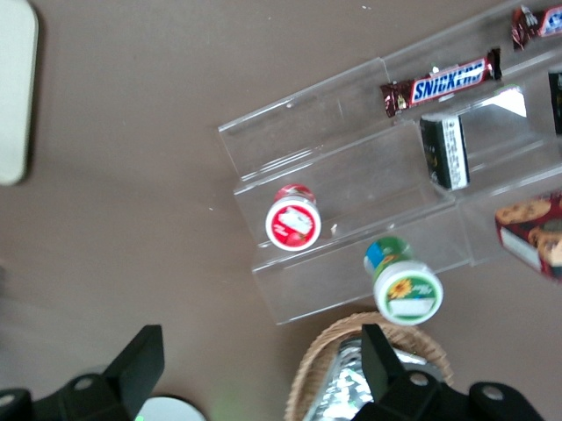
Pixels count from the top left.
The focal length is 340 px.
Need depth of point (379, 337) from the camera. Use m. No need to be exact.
0.12 metres
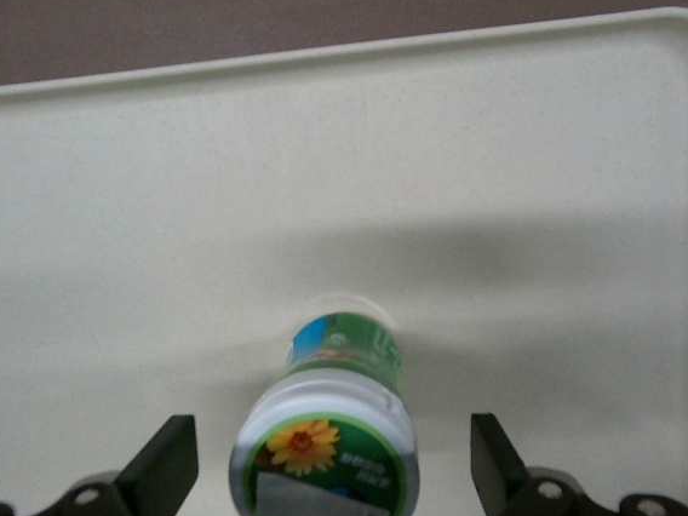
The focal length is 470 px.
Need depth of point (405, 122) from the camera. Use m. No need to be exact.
0.19 metres
